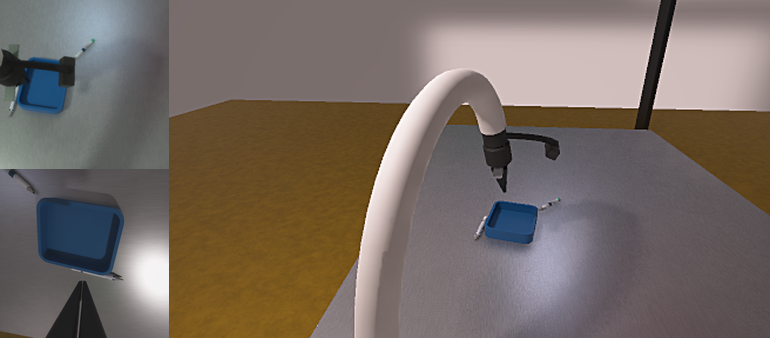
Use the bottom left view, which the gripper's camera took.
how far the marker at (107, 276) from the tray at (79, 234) 107 mm
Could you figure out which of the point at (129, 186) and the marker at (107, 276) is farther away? the marker at (107, 276)
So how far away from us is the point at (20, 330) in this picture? 467 mm
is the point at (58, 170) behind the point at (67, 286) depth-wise no
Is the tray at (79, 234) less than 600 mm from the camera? yes
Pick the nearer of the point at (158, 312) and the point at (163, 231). the point at (163, 231)
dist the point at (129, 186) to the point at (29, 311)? 430 mm
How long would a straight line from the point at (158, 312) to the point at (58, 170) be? 363 mm
